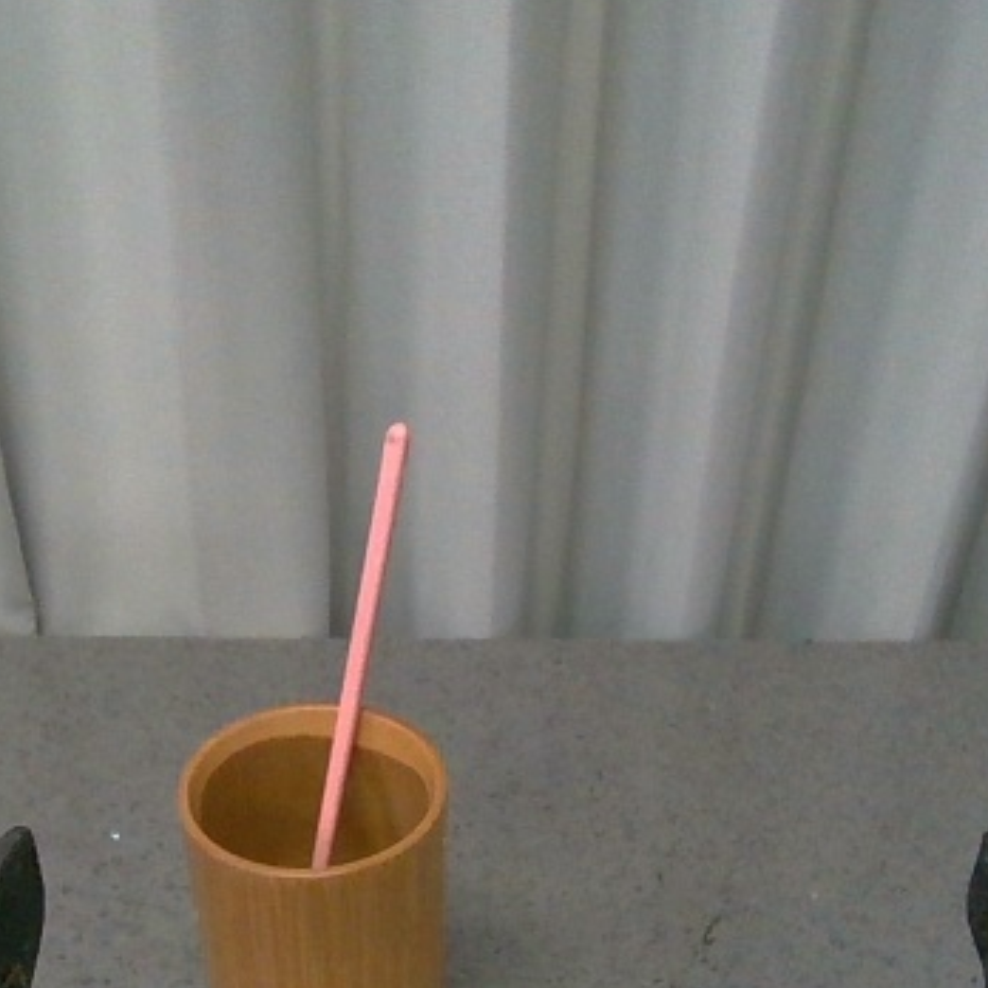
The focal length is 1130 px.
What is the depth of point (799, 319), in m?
0.615
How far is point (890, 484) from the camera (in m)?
0.632
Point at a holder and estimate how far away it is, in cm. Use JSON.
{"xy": [313, 924], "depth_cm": 32.2}
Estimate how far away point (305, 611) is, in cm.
65.8
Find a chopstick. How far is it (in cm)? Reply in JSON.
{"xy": [356, 645], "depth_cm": 36.9}
